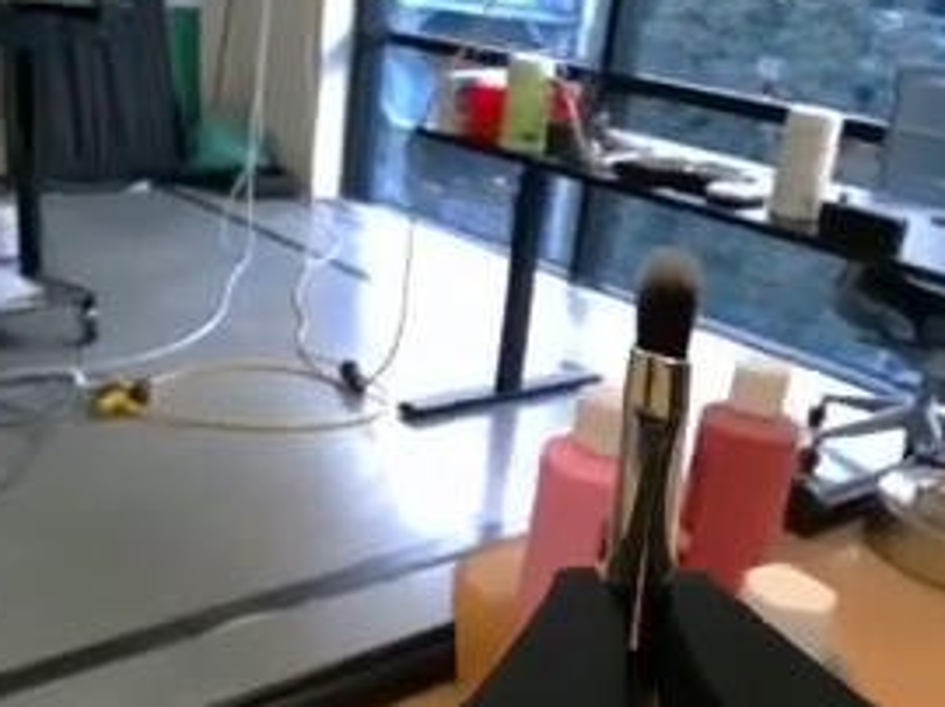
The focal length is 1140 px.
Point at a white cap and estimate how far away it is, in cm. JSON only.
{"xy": [810, 603], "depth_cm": 32.6}
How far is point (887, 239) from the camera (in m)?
2.14
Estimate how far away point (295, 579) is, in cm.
224.6
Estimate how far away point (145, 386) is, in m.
3.03
